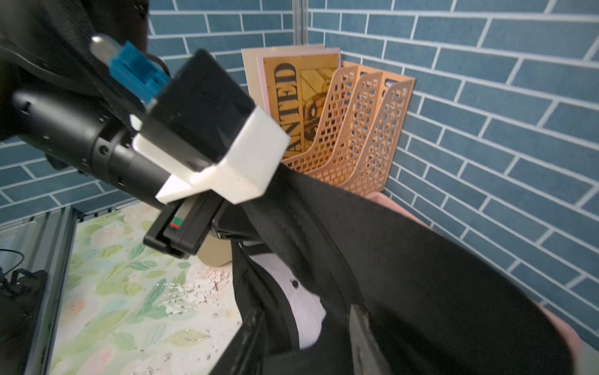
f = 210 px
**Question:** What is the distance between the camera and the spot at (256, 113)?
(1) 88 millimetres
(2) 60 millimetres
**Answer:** 1

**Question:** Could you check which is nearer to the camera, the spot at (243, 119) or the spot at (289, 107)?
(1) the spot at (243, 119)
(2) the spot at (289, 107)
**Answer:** 1

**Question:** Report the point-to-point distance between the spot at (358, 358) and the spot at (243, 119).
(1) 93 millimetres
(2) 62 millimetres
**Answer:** 1

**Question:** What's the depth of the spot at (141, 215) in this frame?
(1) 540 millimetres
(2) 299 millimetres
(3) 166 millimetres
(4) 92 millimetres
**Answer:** 1

